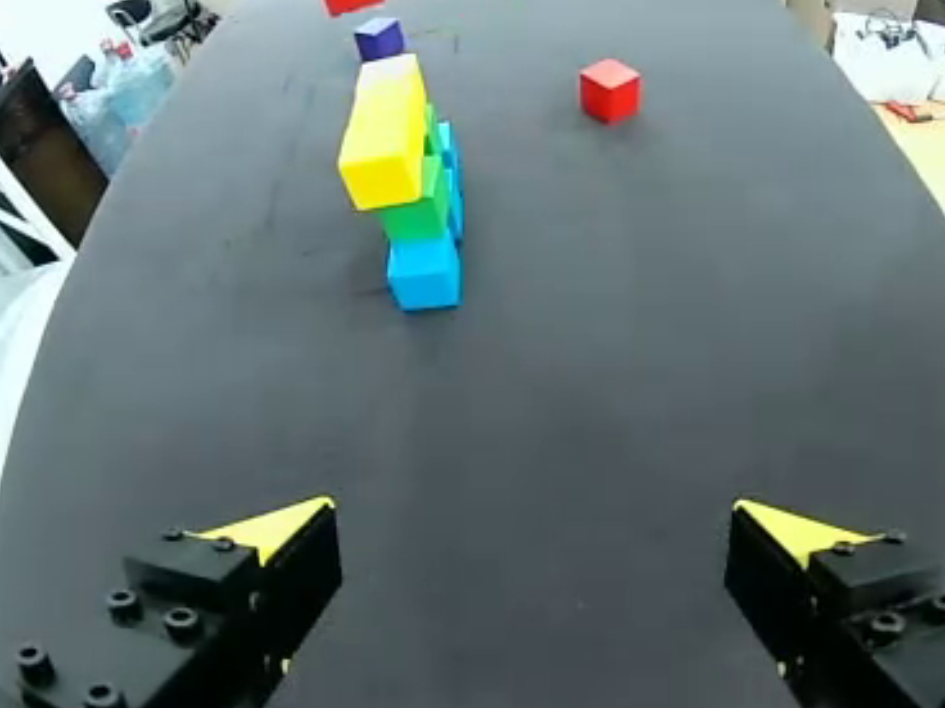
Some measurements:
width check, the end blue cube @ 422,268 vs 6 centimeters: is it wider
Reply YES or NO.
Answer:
NO
